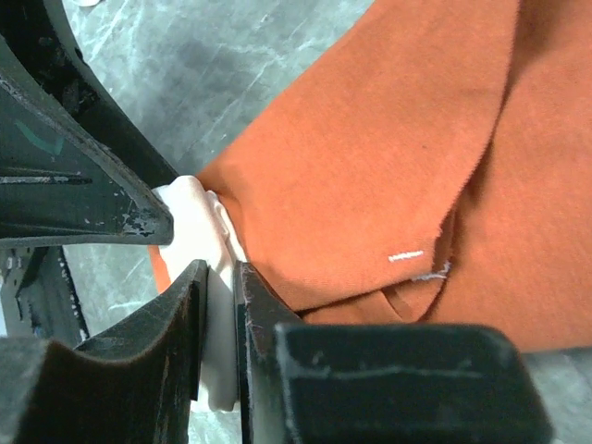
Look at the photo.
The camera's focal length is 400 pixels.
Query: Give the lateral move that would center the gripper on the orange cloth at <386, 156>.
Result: Right 1.8 in.
